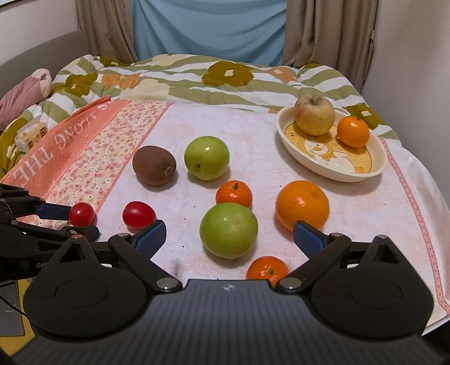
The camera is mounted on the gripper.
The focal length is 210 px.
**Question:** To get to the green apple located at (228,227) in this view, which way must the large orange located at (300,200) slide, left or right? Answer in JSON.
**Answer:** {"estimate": "left"}

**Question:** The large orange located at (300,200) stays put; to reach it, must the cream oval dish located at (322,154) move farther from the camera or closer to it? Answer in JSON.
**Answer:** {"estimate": "closer"}

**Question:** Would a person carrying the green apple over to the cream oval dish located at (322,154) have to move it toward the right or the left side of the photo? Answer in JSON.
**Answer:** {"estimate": "right"}

